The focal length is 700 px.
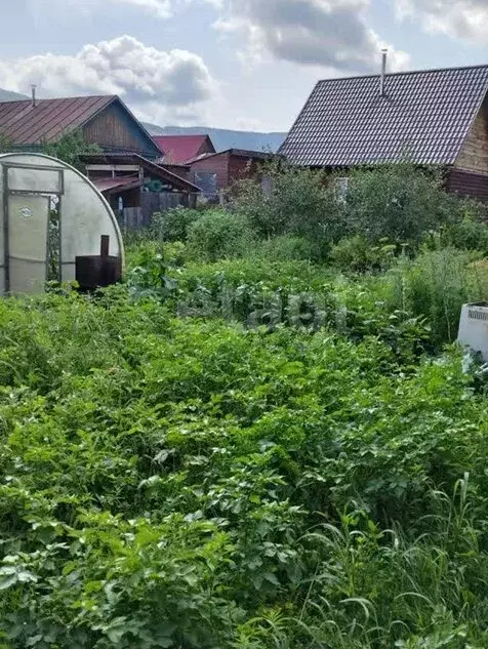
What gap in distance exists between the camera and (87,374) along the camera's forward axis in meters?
5.13

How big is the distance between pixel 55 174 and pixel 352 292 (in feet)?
16.0

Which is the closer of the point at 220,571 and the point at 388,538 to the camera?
the point at 220,571

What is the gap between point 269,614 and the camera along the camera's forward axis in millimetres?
2809

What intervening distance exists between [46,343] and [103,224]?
560 centimetres

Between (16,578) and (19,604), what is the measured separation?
0.40 feet

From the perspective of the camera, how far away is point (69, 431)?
3853mm

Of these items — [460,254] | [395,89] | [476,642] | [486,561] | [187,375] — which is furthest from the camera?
[395,89]

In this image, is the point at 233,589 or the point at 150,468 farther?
the point at 150,468

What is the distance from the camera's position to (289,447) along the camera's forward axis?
3610 mm

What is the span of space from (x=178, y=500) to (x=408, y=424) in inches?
53.6

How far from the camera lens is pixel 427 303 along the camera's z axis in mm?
7271

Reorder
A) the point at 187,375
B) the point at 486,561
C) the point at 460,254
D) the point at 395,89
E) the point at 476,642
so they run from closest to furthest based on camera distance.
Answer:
1. the point at 476,642
2. the point at 486,561
3. the point at 187,375
4. the point at 460,254
5. the point at 395,89

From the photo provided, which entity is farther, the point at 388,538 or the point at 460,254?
the point at 460,254

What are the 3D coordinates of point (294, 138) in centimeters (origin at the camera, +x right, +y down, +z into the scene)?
(180, -657, 2466)

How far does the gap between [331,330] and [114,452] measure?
3.40 meters

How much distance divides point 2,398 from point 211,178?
2445cm

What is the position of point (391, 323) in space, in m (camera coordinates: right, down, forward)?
(1.44, -0.01, 6.82)

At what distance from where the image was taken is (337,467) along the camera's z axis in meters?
3.54

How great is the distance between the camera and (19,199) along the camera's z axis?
9545mm

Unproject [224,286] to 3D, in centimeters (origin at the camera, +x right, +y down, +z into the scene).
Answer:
(-23, -44, 810)

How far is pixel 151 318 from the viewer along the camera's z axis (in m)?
6.36

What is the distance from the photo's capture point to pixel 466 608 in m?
3.02
